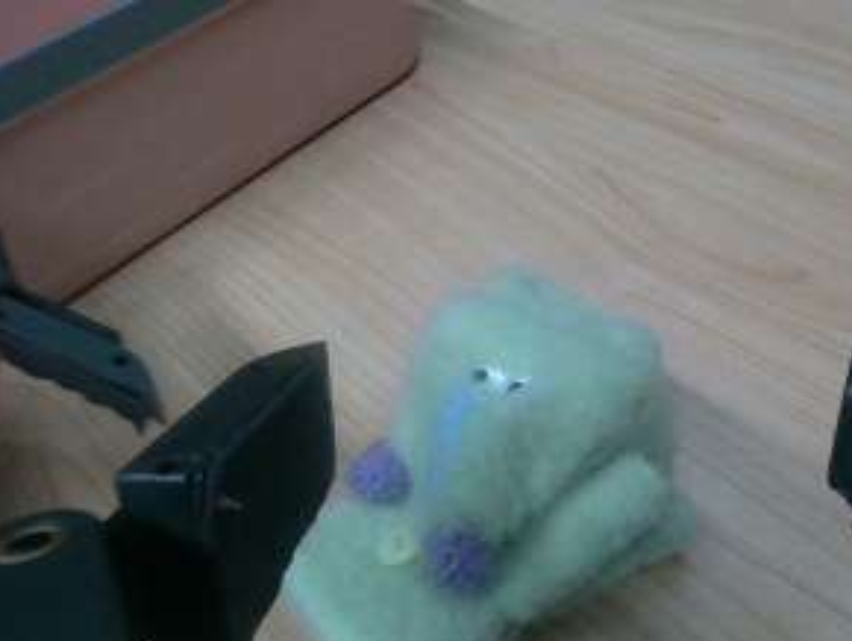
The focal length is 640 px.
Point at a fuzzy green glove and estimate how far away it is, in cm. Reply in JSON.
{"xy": [509, 504], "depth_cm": 14.8}
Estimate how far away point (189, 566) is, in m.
0.064
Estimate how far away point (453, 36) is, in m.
0.346
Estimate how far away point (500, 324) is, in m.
0.169
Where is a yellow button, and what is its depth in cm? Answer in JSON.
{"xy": [398, 548], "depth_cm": 15.7}
